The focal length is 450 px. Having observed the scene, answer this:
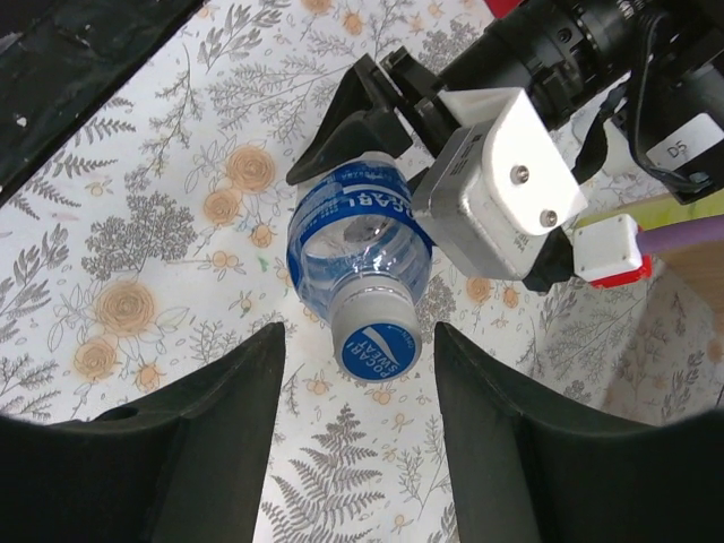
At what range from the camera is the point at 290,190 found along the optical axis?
381 millimetres

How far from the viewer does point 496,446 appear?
0.080 meters

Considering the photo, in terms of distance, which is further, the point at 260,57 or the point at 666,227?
the point at 260,57

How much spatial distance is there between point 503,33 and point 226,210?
9.75 inches

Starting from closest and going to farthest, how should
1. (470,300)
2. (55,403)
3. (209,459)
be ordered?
1. (209,459)
2. (55,403)
3. (470,300)

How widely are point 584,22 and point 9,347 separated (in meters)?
0.391

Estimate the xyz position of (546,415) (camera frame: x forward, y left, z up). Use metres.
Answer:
(0.074, -0.031, -0.023)

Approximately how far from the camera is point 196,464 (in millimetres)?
73

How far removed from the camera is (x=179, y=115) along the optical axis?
0.356 metres

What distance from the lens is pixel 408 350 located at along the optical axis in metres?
0.144

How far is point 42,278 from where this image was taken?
1.035 feet

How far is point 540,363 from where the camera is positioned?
454 millimetres

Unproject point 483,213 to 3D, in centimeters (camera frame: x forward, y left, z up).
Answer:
(13.1, -3.6, 1.9)

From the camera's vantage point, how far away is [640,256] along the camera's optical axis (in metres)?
0.136

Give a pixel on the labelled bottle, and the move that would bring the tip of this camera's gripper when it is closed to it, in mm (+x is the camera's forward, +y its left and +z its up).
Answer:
(360, 233), offset (20, -1, 35)

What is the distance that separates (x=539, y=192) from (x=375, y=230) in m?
0.059

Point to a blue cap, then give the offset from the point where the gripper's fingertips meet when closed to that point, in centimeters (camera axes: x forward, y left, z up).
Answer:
(382, 348), offset (-0.6, -0.8, -0.4)

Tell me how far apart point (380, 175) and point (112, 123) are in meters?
0.259
